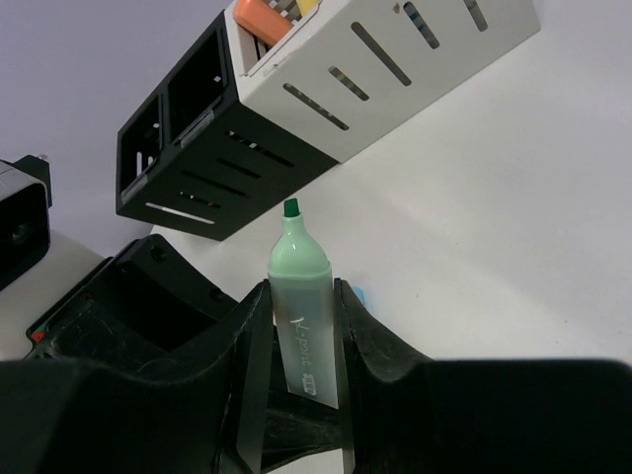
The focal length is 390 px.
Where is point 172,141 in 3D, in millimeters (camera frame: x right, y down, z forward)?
(-124, -84, 332)

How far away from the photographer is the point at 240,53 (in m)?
0.29

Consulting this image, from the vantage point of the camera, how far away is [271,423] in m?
0.15

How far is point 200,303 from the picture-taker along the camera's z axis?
177 mm

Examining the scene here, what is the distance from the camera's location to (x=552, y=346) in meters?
0.23

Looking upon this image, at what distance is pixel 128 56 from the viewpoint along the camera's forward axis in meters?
0.50

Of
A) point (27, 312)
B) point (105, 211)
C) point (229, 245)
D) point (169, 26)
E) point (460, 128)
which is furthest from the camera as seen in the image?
point (105, 211)

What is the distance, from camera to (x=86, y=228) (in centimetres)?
57.4

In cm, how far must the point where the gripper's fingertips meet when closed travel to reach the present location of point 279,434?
6.0

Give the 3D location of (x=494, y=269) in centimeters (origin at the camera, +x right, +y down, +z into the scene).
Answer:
(12.1, 2.0, 26.6)

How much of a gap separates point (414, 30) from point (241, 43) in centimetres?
12.8

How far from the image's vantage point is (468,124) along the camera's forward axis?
303 millimetres

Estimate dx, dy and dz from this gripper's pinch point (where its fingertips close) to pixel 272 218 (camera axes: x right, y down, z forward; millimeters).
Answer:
(-45, -42, 278)

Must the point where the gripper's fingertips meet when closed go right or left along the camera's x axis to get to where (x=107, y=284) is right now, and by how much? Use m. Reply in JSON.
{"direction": "left", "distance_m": 0.085}

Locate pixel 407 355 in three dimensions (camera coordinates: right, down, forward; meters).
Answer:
(0.018, 0.024, 0.080)

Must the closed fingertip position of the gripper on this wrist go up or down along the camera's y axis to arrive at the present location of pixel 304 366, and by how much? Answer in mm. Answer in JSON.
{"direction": "down", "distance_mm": 32}

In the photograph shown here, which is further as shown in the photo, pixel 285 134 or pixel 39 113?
pixel 39 113

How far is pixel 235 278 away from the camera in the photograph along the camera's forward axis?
445mm

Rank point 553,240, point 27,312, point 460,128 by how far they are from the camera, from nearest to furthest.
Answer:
point 27,312
point 553,240
point 460,128

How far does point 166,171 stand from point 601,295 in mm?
329

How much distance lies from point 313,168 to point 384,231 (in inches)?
3.88

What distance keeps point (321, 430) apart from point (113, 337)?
0.284 ft

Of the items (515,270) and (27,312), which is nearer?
(27,312)

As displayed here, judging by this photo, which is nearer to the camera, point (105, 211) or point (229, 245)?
point (229, 245)

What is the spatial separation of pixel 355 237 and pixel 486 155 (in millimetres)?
126

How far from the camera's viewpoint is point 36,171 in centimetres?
14.7

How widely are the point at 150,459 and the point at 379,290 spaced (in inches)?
11.16
